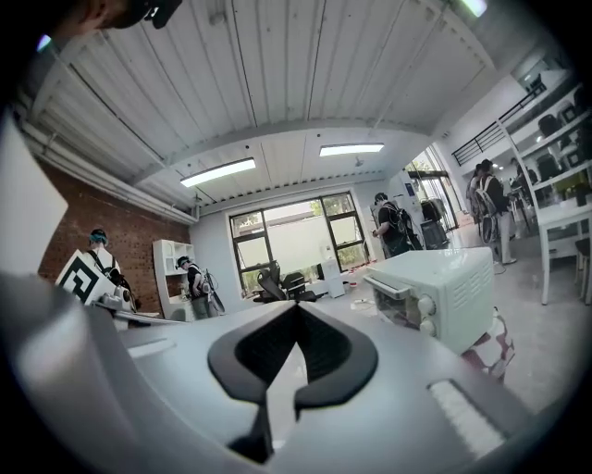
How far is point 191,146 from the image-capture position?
1528mm

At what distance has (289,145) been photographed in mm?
2104

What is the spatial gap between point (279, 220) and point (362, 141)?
102.83 inches

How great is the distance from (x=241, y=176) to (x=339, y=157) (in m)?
2.048

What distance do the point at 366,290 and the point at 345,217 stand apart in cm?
196.2

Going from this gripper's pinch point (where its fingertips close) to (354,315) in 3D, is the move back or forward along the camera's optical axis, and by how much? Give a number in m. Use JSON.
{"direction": "back", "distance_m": 0.030}

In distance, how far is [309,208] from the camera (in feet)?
12.174

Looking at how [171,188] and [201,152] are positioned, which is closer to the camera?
[201,152]

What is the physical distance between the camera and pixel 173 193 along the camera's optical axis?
7.350ft

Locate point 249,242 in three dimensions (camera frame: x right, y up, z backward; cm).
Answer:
(-128.9, -25.9, -348.7)

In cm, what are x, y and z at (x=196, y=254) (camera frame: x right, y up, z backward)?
(-262.7, -56.5, -308.7)

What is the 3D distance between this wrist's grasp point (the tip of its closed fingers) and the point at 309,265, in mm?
3442

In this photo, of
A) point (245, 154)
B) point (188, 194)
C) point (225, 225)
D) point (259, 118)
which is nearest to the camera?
point (259, 118)

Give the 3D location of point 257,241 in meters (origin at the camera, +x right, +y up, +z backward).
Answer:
(-1.068, -0.234, -3.502)

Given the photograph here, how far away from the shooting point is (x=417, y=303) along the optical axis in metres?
0.281

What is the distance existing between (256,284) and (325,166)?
329.3 cm

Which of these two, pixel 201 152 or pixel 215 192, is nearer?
pixel 201 152

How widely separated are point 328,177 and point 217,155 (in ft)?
8.535

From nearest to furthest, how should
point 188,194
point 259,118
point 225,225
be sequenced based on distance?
point 259,118 < point 188,194 < point 225,225

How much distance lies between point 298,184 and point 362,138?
5.925 feet

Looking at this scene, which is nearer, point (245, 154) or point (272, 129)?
point (272, 129)

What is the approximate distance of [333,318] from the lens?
0.075 metres

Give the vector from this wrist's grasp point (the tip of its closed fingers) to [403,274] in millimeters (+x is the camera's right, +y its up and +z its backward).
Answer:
(324, -76, -249)

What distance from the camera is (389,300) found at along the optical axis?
52.3 centimetres

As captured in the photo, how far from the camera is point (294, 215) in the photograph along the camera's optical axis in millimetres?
3663

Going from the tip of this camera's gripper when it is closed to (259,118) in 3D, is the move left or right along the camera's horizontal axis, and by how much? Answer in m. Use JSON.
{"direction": "left", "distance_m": 0.513}

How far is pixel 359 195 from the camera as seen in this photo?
352.2 cm
